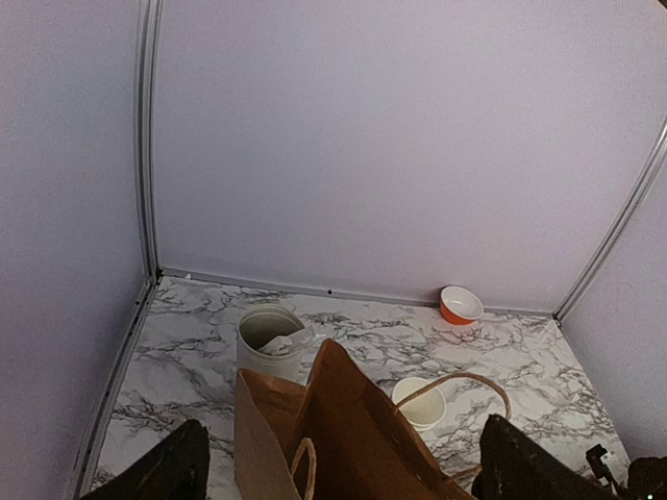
Is the point at (535, 434) farther from the camera than the point at (618, 364), or is it the other way around? Use a full sentence.
Comparing the point at (618, 364) and the point at (535, 434), the more distant object is the point at (618, 364).
What's the distance to the point at (195, 345) from the camera position? Use a full sentence.
The camera sees the point at (195, 345) at a depth of 62.5 centimeters.
Tell me the distance from the viewpoint to the point at (184, 411). Use a full sentence.
The point at (184, 411) appears at a camera distance of 51.1 centimeters.
Work out which of the point at (53, 106) and the point at (416, 363) is closer to the camera. Use a full sentence.
Comparing the point at (53, 106) and the point at (416, 363), the smaller distance from the camera belongs to the point at (53, 106).
Please verify whether the lens is less than 18 centimeters from the point at (58, 285).
no
Judging from the image, how far is the point at (618, 364) from the point at (535, 434)? Use a full sentence.
In the real scene, the point at (618, 364) and the point at (535, 434) are separated by 38.8 centimeters, point to point.
